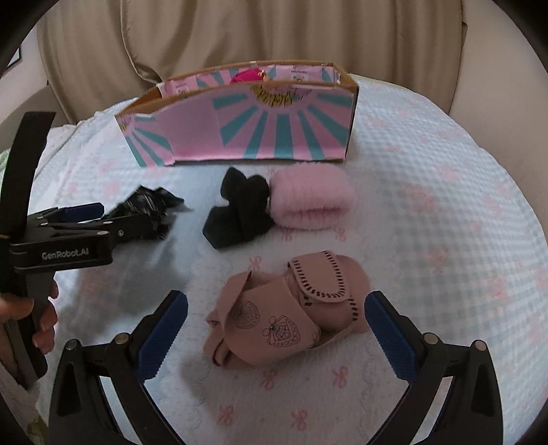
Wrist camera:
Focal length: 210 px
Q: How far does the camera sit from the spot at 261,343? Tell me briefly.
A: The depth of the spot at 261,343 is 89 mm.
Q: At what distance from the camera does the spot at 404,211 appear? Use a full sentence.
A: Relative to the camera, the spot at 404,211 sits at a depth of 171 mm.
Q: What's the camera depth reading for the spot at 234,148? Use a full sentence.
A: From the lens, the spot at 234,148 is about 212 mm away.
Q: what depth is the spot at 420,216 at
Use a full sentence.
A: The spot at 420,216 lies at roughly 166 mm from the camera.
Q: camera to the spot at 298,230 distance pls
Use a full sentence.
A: Judging by eye, the spot at 298,230 is 167 mm from the camera.
